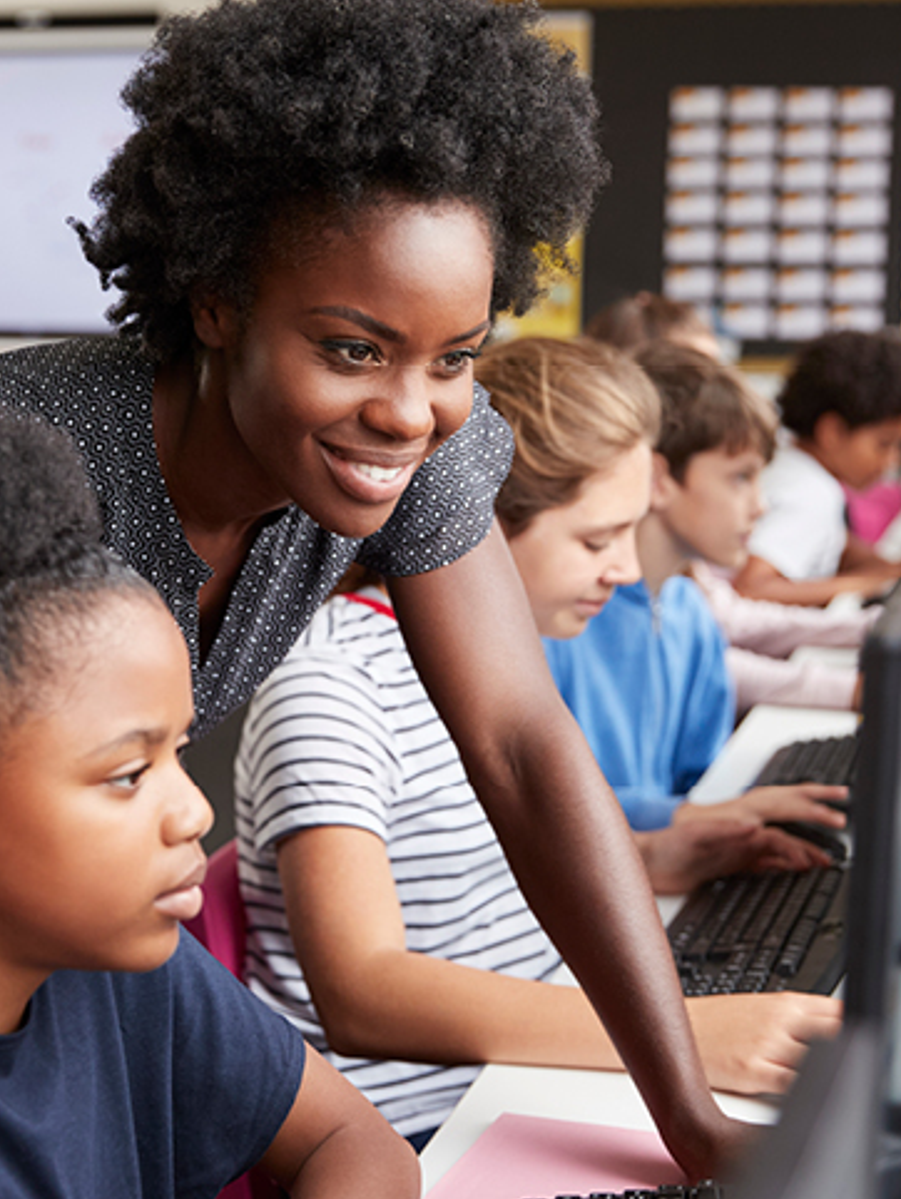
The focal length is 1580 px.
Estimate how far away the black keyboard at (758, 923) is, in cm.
135.9
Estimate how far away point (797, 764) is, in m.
1.953
